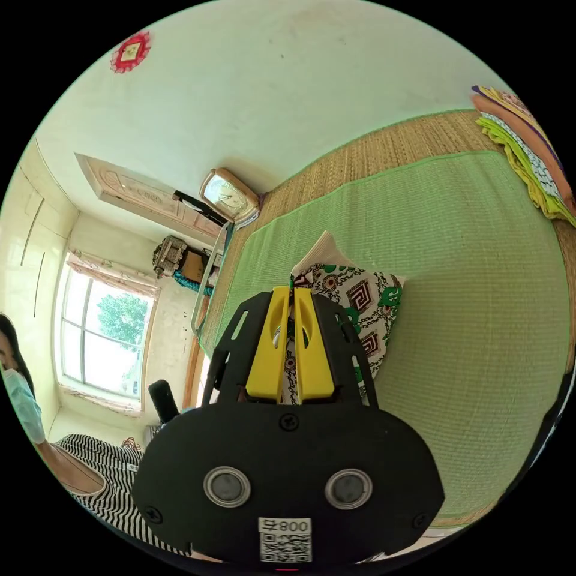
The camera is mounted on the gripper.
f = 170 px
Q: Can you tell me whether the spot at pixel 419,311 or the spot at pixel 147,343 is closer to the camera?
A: It's the spot at pixel 419,311.
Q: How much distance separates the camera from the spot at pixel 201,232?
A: About 179 centimeters.
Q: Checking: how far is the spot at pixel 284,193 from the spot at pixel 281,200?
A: Around 4 centimeters, point to point.
